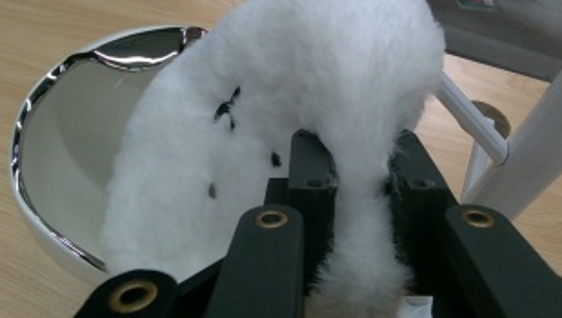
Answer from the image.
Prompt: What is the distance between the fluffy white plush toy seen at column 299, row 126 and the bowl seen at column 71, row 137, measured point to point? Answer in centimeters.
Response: 13.6 centimeters

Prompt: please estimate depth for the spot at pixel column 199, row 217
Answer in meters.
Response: 0.130 meters

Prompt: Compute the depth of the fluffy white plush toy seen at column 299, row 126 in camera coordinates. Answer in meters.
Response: 0.104 meters

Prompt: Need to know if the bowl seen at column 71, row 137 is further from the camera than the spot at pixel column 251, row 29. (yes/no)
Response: Yes

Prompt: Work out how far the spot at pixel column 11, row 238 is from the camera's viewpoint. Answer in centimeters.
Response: 25.1 centimeters

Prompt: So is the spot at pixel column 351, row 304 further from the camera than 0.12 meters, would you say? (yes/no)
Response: No

